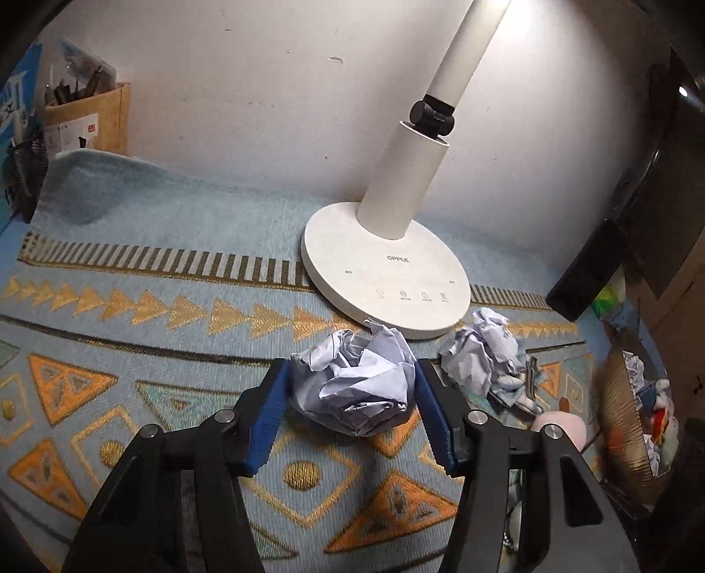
<question>what depth is pixel (174, 368) at</question>
<answer>The depth is 11.8 cm.</answer>
<question>Give me the range from the camera to pixel (381, 117).</question>
<answer>That's 21.6 cm.</answer>
<question>What's the distance from my viewpoint to pixel (275, 287)?</question>
<answer>Approximately 17.8 cm.</answer>
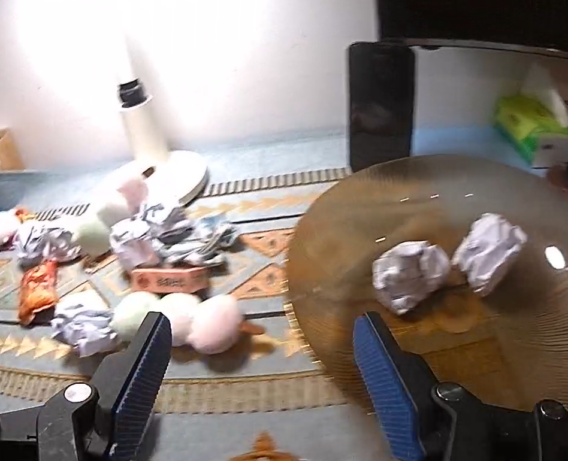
<question>what depth is pixel (479, 358) at</question>
<answer>The depth is 23.4 cm.</answer>
<question>Give me the range from the camera to pixel (565, 221).</question>
<answer>That's 24.3 cm.</answer>
<question>What's the distance from my viewpoint to pixel (392, 213)?</question>
<answer>Approximately 32.2 cm.</answer>
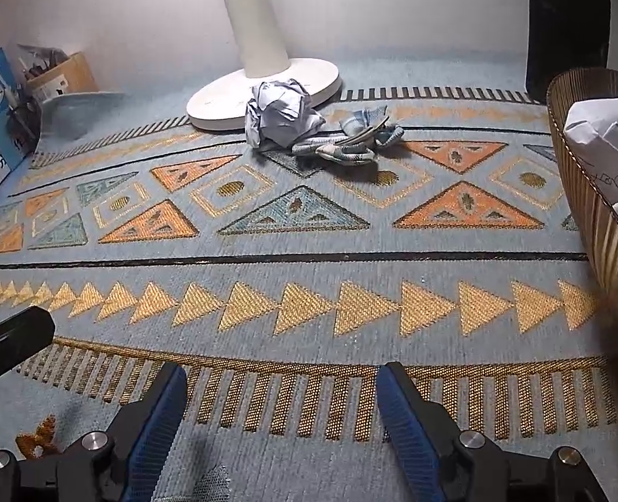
<question>what depth is pixel (178, 219) at</question>
<answer>The depth is 21.4 cm.</answer>
<question>Give me the range from the camera to pixel (425, 107).</question>
<answer>That's 26.5 cm.</answer>
<question>What's the distance from my viewpoint to pixel (422, 310)?</question>
<answer>Approximately 14.1 cm.</answer>
